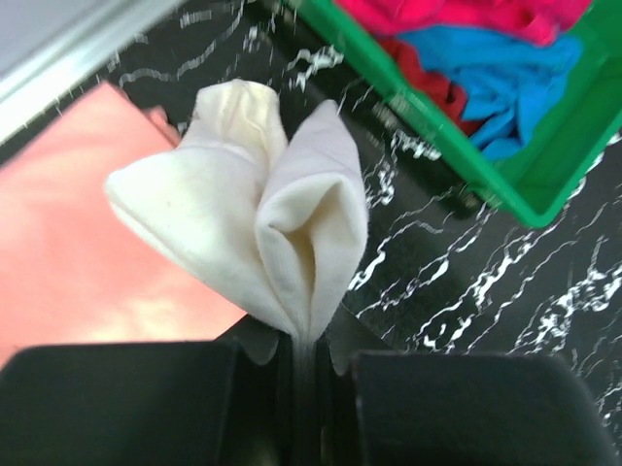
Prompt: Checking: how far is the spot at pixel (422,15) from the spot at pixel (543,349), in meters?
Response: ~0.388 m

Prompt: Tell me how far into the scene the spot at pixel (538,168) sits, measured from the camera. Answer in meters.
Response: ~0.389 m

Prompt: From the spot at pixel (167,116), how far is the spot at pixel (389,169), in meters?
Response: ~0.208 m

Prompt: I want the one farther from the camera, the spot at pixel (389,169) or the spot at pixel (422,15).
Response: the spot at pixel (389,169)

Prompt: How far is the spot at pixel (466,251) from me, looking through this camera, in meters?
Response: ~0.402 m

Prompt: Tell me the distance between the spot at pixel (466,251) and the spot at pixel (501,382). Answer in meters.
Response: ~0.398 m

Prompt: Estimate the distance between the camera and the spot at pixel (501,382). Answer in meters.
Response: ~0.032 m

